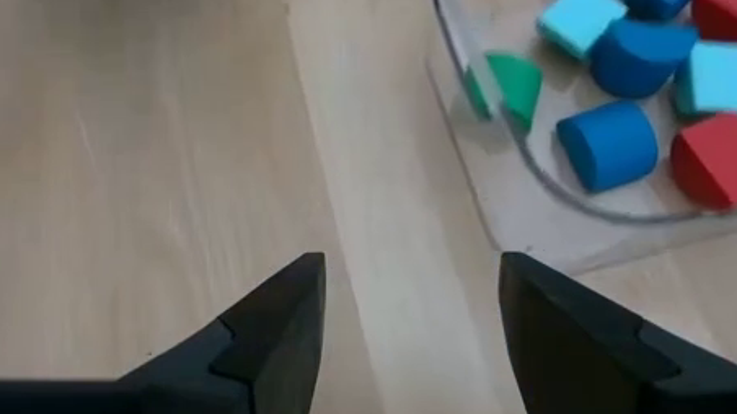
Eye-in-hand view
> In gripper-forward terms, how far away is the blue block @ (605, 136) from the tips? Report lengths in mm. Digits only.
130
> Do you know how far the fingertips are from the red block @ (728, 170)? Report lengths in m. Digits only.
0.183
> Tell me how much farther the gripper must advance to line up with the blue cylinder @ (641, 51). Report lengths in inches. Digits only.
5.8
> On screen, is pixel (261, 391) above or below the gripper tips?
below
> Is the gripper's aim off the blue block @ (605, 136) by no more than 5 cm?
no
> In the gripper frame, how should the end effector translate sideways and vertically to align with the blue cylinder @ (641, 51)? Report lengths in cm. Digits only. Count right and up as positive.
(11.5, 2.9)
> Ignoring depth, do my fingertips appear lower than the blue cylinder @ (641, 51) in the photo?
yes
